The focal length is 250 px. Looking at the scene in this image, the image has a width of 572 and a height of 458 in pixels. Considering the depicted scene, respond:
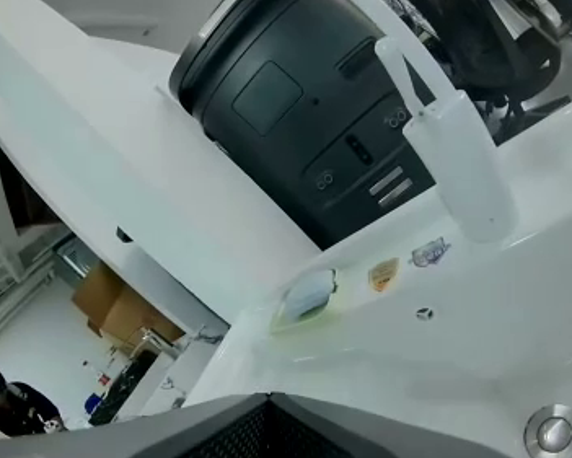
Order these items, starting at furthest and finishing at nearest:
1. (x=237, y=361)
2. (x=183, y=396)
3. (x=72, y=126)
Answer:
1. (x=183, y=396)
2. (x=72, y=126)
3. (x=237, y=361)

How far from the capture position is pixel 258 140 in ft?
2.09

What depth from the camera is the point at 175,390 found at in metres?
0.49

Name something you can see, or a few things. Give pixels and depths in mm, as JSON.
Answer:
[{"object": "soap dish", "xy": [308, 299], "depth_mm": 299}, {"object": "white faucet", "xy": [455, 145], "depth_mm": 158}]

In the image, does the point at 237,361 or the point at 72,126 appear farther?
the point at 72,126

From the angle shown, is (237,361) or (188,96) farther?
(188,96)

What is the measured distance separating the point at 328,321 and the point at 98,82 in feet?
2.29

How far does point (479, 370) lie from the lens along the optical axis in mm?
185

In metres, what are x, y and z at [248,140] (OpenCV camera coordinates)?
(-0.095, -0.232, 0.641)

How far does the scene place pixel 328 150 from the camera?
1.994ft

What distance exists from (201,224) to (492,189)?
431 mm

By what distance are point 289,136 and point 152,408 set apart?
74.3cm

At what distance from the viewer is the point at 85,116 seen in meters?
0.40

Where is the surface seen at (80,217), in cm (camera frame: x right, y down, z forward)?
(-112.0, -10.8, 112.8)

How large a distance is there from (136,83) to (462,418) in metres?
0.89

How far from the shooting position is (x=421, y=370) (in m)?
0.23

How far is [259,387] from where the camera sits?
1.078 feet

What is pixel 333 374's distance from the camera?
27.7cm
